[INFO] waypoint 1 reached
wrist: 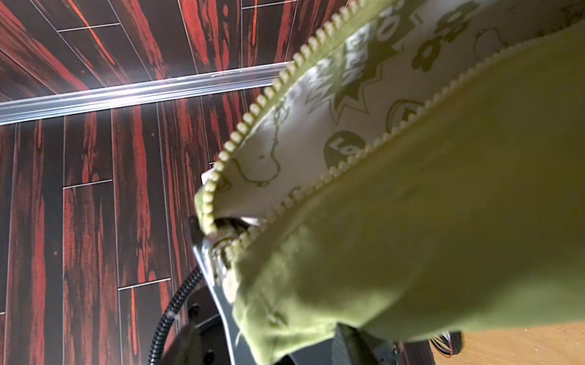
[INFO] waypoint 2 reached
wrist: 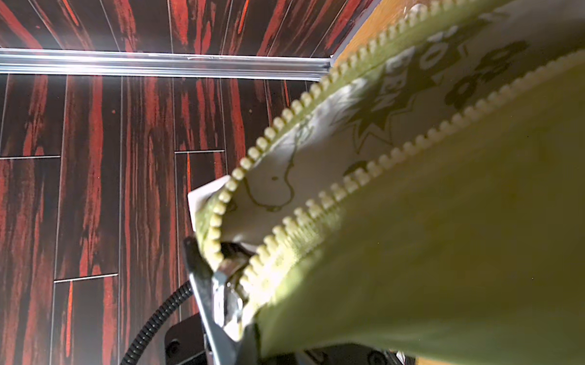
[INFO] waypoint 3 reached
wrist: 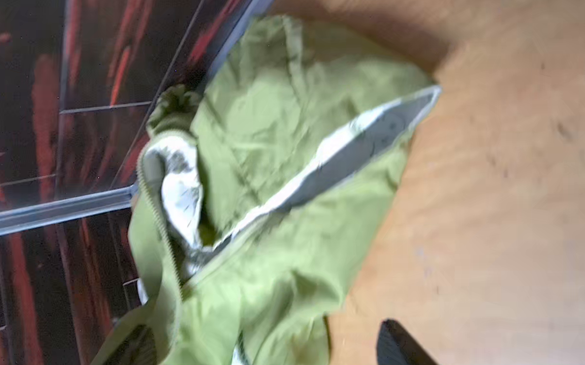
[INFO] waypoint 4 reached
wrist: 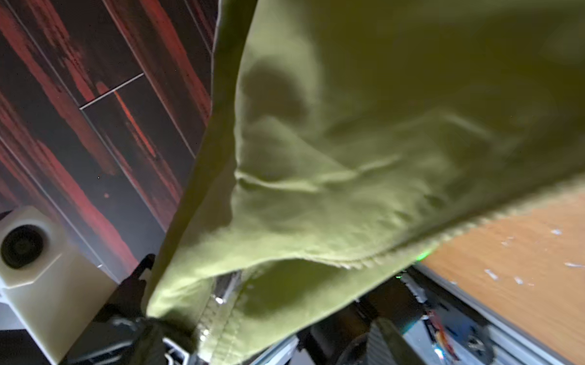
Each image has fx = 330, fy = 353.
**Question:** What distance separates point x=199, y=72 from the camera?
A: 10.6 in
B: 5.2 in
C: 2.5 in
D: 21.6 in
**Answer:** D

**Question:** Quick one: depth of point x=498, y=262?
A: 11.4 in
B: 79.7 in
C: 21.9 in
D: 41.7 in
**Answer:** A

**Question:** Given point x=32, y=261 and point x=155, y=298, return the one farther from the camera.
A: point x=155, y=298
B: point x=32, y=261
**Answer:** B

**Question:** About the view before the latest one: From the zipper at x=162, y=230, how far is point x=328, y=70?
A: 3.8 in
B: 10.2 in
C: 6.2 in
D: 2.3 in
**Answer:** B

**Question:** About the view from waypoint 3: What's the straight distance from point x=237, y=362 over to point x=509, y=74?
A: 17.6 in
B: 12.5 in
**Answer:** B

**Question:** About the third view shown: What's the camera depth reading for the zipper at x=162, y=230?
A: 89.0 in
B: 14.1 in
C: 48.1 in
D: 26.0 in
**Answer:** B

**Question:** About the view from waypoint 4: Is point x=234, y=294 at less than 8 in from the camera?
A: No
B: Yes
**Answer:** B

